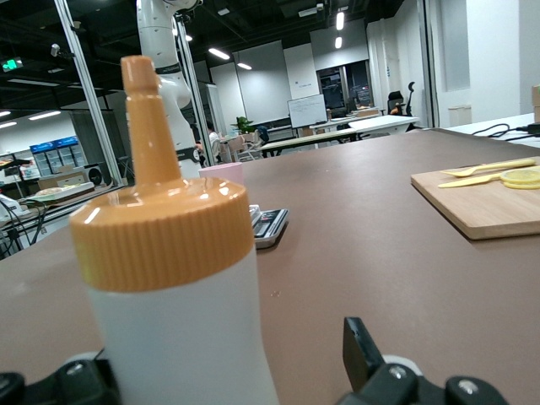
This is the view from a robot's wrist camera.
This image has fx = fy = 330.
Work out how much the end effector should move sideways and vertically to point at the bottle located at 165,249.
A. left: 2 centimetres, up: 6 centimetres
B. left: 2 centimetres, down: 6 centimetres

A

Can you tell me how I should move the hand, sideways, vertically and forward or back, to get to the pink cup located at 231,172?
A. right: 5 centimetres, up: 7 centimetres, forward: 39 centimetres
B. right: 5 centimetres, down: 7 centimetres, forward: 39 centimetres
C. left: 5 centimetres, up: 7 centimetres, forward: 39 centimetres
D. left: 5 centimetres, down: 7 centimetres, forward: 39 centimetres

C

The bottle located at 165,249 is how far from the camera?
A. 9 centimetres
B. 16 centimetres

A

